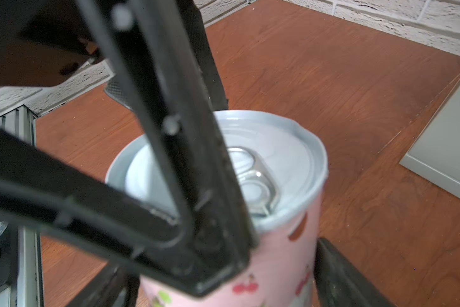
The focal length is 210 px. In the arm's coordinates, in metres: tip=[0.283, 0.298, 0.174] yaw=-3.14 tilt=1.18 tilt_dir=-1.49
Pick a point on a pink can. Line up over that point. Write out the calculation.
Pink can: pixel (277, 155)
Going straight down, the gripper lands at: (254, 291)
Gap right in the picture ≈ 0.026 m
Gap up in the picture ≈ 0.014 m
Picture right, in the arm's axes = (cos(yaw), sin(yaw)) = (cos(-3.14), sin(-3.14)) = (-1.000, -0.002)
Picture up, in the arm's axes = (-sin(yaw), cos(yaw)) = (0.002, -1.000)
Move = gap right × picture right + gap up × picture up = 0.026 × (-1.000, -0.002) + 0.014 × (0.002, -1.000) = (-0.026, -0.014) m
Goal = tip + move = (0.283, 0.298) + (-0.026, -0.014) = (0.257, 0.284) m
Distance to move = √((-0.026)² + (-0.014)²) = 0.030 m
Already lined up (within 0.02 m)? 0.030 ≥ 0.02, so no
